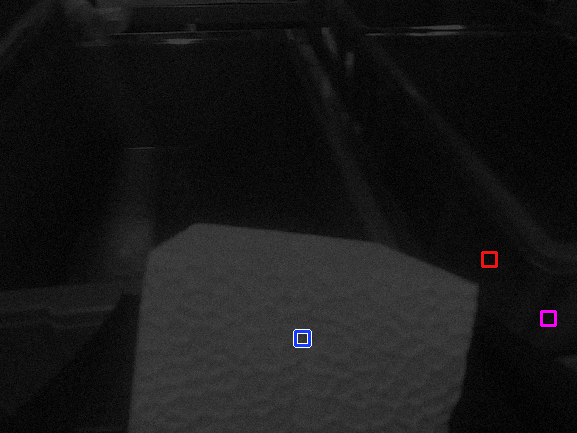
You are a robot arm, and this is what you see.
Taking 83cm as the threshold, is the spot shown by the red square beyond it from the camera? no
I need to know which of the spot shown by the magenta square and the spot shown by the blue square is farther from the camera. the spot shown by the magenta square
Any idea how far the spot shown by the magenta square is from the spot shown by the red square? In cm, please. approximately 6.4cm
